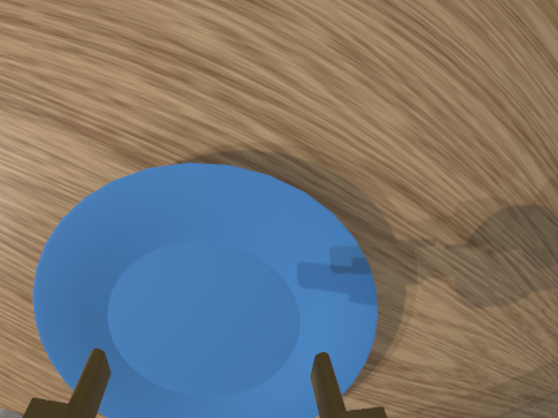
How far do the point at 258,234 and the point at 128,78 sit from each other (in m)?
0.121

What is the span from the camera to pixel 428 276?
24.1 cm

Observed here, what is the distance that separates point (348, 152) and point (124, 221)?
0.460 ft

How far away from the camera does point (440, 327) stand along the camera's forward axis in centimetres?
26.1

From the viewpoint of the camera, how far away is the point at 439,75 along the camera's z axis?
0.197 meters

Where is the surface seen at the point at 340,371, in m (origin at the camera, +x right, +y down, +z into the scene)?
(0.050, 0.122, 0.236)

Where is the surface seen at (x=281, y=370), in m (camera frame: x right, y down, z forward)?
(0.005, 0.125, 0.244)

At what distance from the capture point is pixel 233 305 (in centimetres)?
22.1

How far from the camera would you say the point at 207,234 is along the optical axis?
0.660ft

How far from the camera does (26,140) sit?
17.1 cm

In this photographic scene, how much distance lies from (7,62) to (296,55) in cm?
18.1

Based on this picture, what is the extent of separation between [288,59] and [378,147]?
7.6 cm

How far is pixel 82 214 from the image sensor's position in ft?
0.562

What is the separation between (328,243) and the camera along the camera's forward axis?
20.1 centimetres

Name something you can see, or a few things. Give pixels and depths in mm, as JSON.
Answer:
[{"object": "plate", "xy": [205, 300], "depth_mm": 217}]
